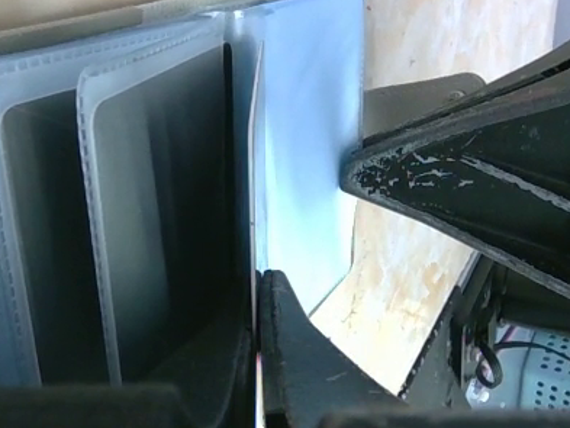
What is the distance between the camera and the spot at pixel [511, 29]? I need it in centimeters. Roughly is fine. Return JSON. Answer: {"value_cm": 43}
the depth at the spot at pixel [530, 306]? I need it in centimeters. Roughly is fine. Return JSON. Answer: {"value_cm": 45}
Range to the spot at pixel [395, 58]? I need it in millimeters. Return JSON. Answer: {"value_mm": 243}
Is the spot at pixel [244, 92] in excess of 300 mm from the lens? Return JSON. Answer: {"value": false}
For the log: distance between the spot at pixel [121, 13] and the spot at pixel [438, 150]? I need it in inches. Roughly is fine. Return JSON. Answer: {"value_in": 4}
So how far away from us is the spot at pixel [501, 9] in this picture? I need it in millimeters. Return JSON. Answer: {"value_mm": 390}
